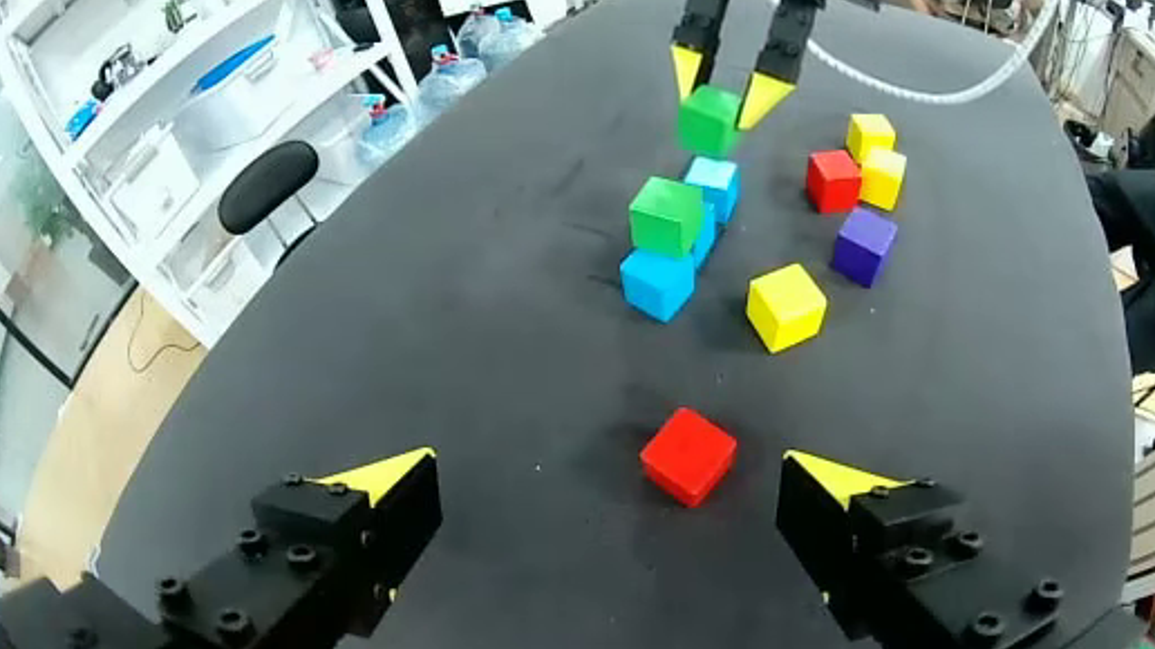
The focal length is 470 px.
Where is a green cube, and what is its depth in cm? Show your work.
Position in the image: (665, 213)
Edges: (657, 251), (674, 181)
Apparent size = sqrt((674 - 657)**2 + (251 - 181)**2) = 72 px
Physical size ~ 3.9 cm
Distance = focal length * physical size / apparent size = 470 * 3.9 / 72 = 25.5 cm
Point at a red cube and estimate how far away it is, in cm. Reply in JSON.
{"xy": [686, 459], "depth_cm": 18.4}
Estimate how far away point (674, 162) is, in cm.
35.6
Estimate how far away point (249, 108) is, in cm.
101.5
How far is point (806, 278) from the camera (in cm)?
23.0
